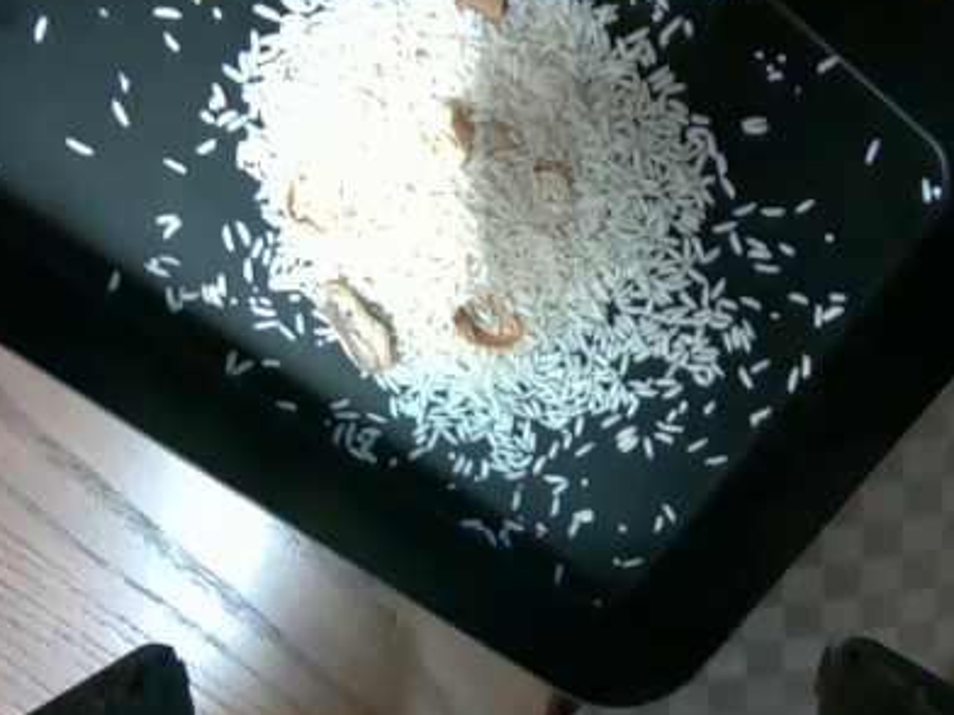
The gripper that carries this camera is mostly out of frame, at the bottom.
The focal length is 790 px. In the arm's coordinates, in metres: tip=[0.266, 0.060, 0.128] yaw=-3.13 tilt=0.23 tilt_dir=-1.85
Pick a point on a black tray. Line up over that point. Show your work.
Black tray: at (10, 256)
Going straight down, the gripper lands at: (466, 410)
Gap right in the picture ~ -0.122 m
Gap up in the picture ~ 0.042 m
Picture right, in the arm's axes = (cos(yaw), sin(yaw)) = (cos(-3.13), sin(-3.13)) = (-1.000, -0.012)
Picture up, in the arm's axes = (-sin(yaw), cos(yaw)) = (0.012, -1.000)
Move = gap right * picture right + gap up * picture up = -0.122 * (-1.000, -0.012) + 0.042 * (0.012, -1.000) = (0.123, -0.041) m
Goal = tip + move = (0.266, 0.060) + (0.123, -0.041) = (0.389, 0.019) m
Length of the move = sqrt(0.123**2 + (-0.041)**2) = 0.130 m
Already lined up (within 0.02 m)? 0.130 >= 0.02, so no
